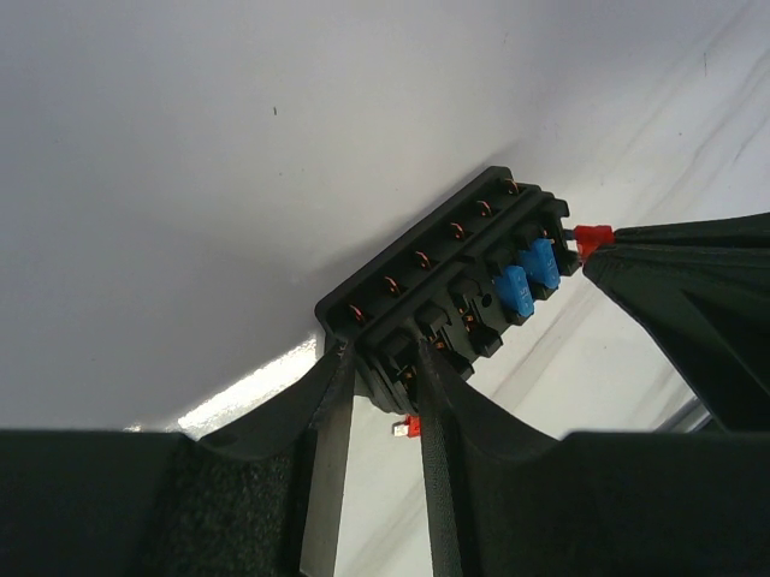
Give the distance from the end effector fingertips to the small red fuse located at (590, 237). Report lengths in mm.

88 mm.

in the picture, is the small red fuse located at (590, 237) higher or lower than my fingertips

Higher.

